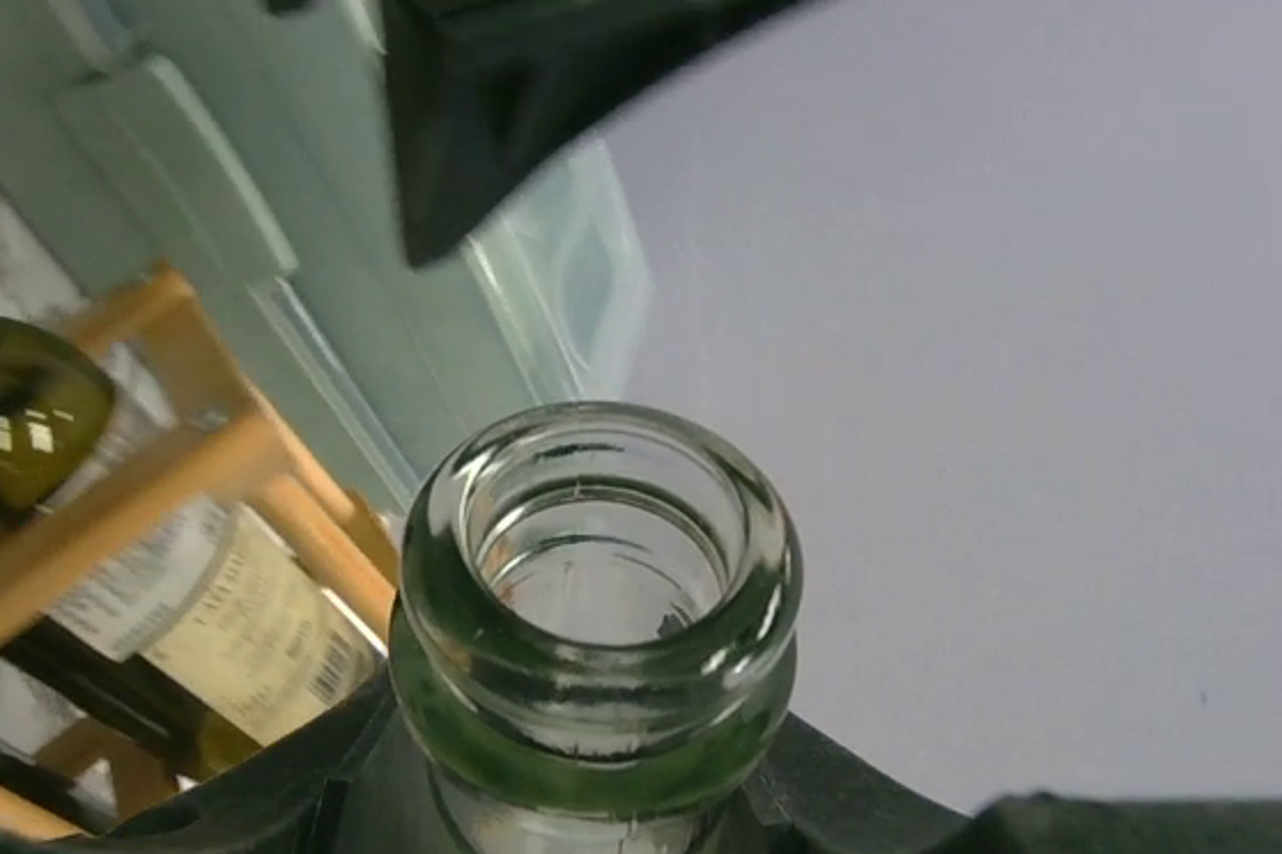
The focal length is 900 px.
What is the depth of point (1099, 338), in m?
0.491
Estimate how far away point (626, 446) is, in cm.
11.7
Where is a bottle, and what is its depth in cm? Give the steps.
Position in the image: (552, 777)
Opposite edges: (412, 740), (770, 740)
Span in the image = 770 - 412 = 358 px
Physical span ≈ 3.9 cm
Depth = focal length · physical span / span in the image = 900 · 3.9 / 358 = 9.8 cm
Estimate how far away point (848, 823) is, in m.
0.072
